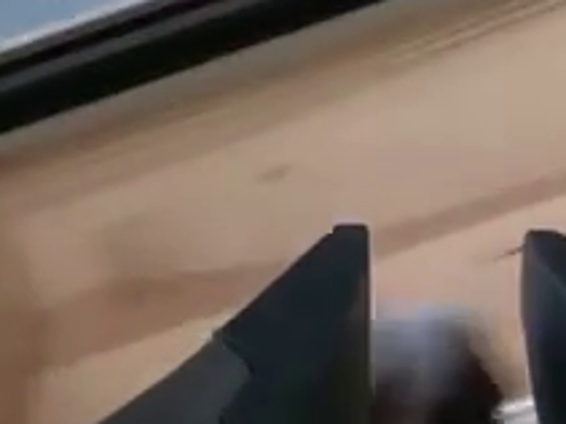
Point 197,46 appears at a camera distance of 12 in.
Point 202,382 lies at roughly 3 in from the camera.
Relative to the camera, point 175,36 sits at a depth of 12 in.
The camera is separated from point 299,312 by 3 in.
Of point 218,264 and point 250,355, the more distant from the viewpoint is point 218,264.
